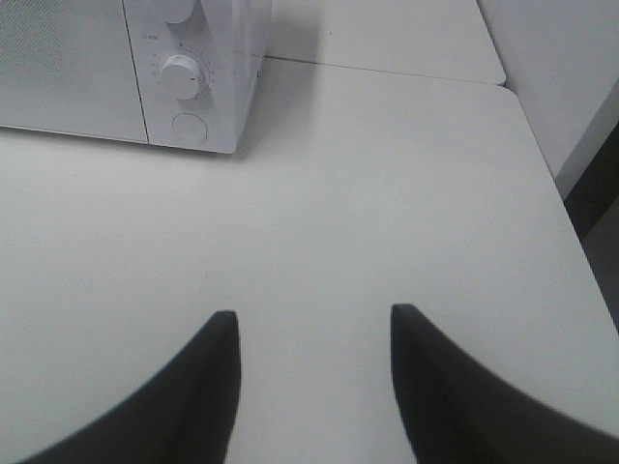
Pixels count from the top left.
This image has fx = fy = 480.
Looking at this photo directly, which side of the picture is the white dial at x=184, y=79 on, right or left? left
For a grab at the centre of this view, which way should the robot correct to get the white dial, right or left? left
